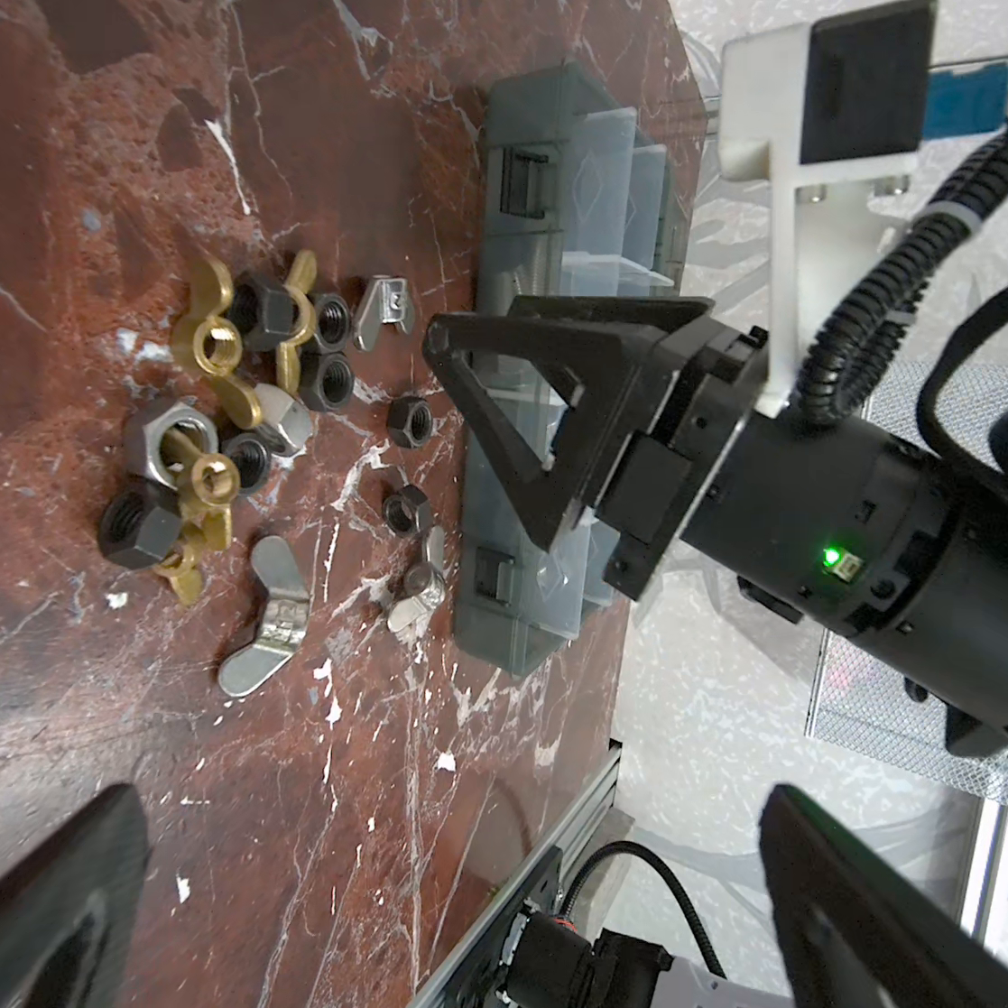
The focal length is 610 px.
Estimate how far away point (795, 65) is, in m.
0.146
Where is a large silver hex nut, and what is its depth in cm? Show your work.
Position in the image: (284, 429)
Opposite edges: (258, 397), (304, 444)
Span in the image = √((304 − 258)² + (444 − 397)²) = 66 px
Physical span ≈ 2.0 cm
Distance from the camera = focal length × physical span / span in the image = 610 × 2.0 / 66 = 18.5 cm
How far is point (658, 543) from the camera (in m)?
0.167
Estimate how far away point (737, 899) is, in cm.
71.7
